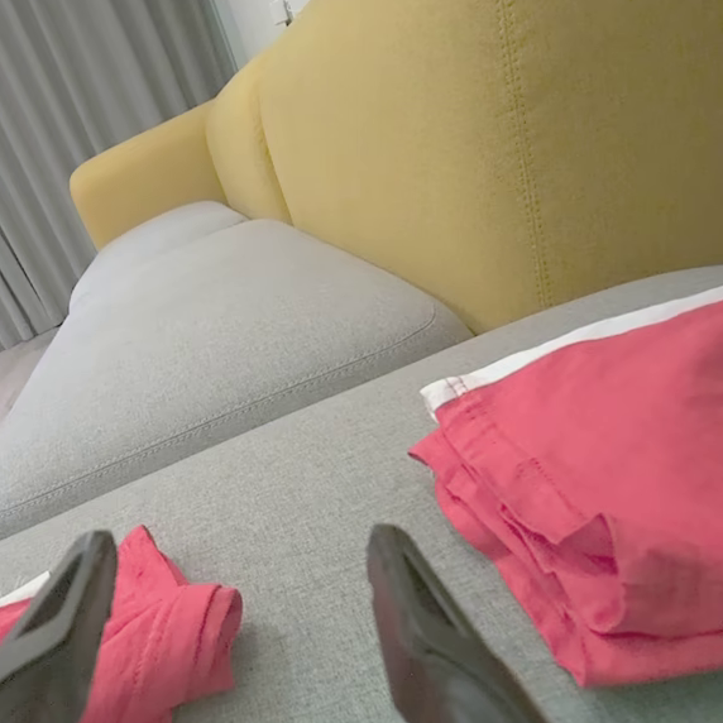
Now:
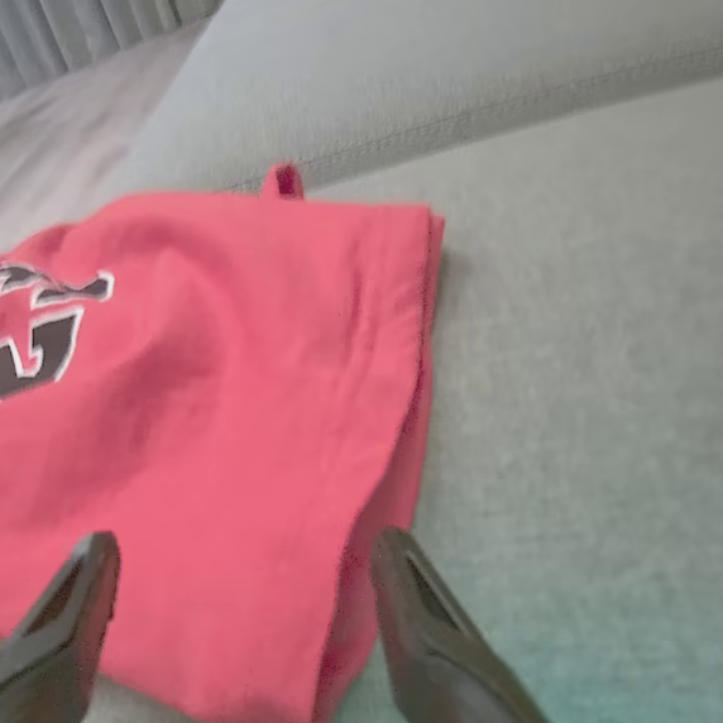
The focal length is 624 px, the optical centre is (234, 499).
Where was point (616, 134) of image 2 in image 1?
[246, 456]
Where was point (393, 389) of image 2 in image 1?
hidden
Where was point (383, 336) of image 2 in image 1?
hidden
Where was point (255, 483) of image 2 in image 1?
out of view
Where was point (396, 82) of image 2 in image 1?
[158, 408]
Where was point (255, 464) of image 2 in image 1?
hidden
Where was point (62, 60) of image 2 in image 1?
out of view
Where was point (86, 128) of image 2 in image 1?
out of view
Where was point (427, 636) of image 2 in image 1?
on the gripper
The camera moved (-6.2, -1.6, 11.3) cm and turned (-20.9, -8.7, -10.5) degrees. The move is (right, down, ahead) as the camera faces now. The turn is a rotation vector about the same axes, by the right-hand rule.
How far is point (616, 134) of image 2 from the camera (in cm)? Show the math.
Match in image 1: (246, 456)
Lens distortion: too large to triangulate
Depth by eye ≈ 22.5 cm
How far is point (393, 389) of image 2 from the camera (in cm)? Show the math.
Match in image 1: hidden, so can't triangulate
Depth by eye ≈ 14.9 cm
